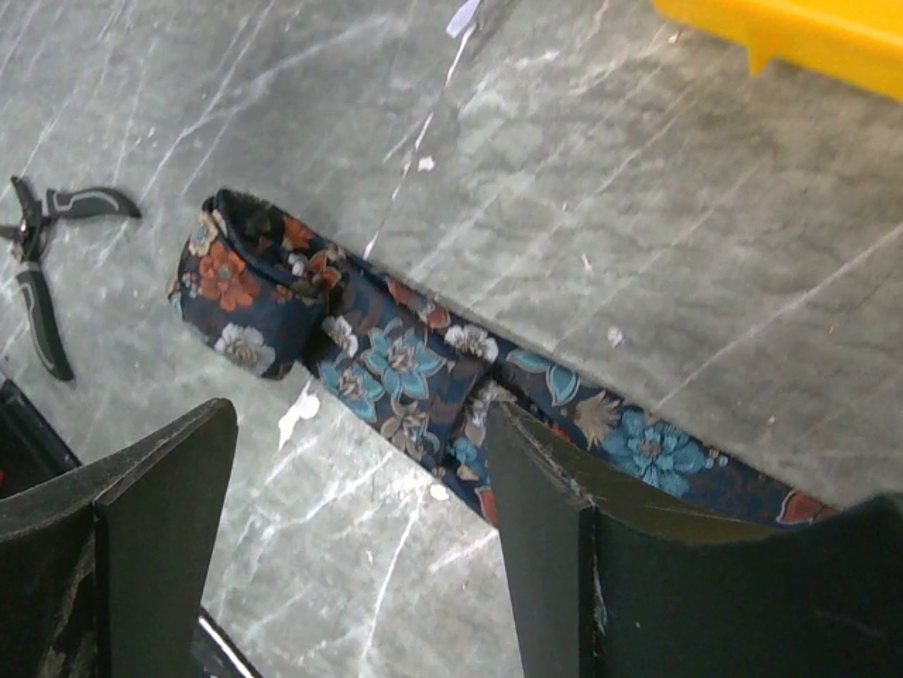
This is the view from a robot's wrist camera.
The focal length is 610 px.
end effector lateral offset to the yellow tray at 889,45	right 12 cm
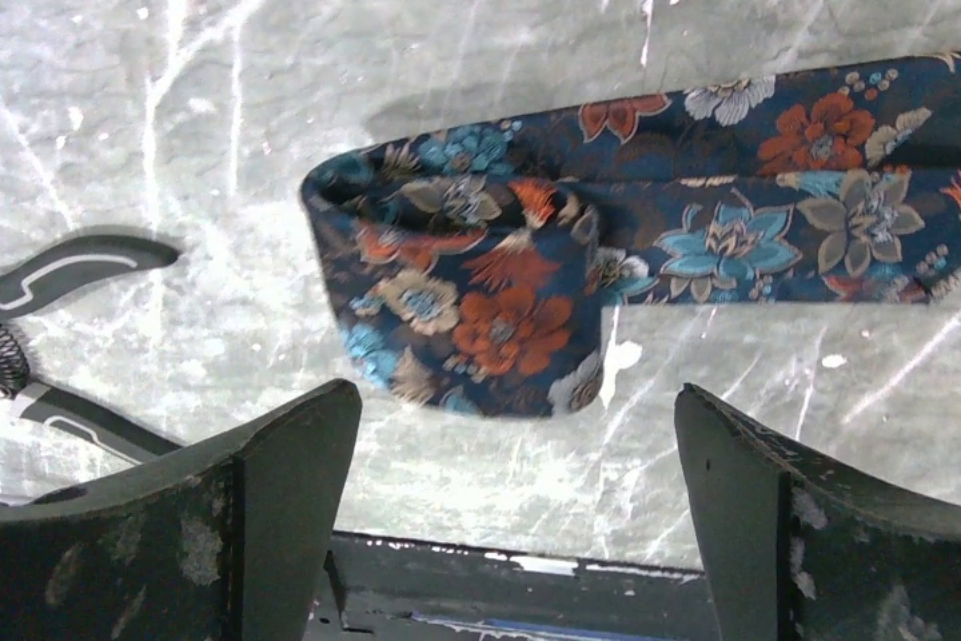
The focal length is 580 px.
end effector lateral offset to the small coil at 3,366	left 24 cm
